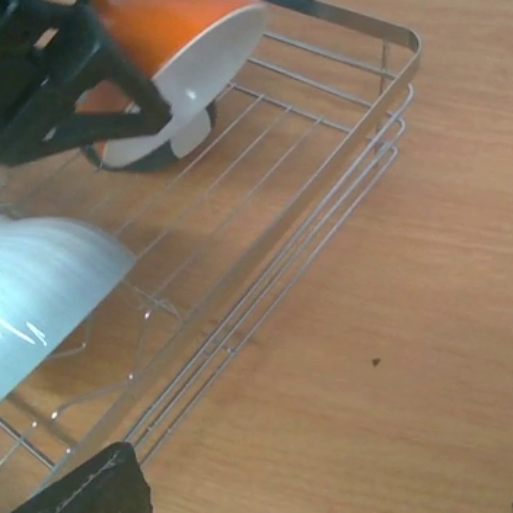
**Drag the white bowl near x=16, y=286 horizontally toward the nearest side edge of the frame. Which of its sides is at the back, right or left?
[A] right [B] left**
[A] right

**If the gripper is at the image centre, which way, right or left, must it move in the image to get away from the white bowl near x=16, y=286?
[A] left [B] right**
[B] right

